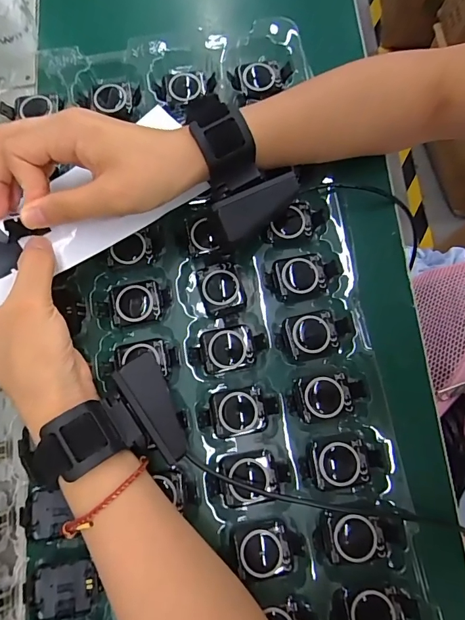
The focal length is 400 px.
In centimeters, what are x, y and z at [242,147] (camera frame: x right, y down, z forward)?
(0.7, -10.6, 26.4)

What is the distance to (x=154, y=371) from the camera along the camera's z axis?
0.27 metres

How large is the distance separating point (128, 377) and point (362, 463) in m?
0.17

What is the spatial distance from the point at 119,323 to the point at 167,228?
85 millimetres

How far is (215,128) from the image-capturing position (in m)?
0.26

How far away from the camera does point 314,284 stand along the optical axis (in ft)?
1.02

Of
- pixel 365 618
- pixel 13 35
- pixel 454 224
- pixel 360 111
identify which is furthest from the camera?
pixel 454 224

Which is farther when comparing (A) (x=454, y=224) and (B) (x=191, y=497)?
(A) (x=454, y=224)

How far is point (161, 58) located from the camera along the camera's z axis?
0.35m

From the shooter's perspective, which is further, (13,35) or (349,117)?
(13,35)

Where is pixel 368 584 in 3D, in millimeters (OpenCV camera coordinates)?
(88, 177, 261)

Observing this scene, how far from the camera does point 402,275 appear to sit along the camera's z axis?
32.3 cm

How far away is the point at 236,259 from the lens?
1.055ft

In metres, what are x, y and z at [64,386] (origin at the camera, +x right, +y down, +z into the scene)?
(-0.096, 0.044, 0.232)

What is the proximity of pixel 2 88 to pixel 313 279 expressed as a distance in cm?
32.6

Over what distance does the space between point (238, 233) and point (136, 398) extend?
0.421ft

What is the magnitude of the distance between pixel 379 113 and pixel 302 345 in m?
0.18

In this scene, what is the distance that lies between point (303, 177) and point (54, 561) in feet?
1.07

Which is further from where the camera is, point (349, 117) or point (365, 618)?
point (349, 117)

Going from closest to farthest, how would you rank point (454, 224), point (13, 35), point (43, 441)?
point (43, 441) → point (13, 35) → point (454, 224)

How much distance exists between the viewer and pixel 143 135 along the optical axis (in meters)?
0.24

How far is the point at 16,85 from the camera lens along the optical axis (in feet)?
1.18

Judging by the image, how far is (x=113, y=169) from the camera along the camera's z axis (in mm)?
233
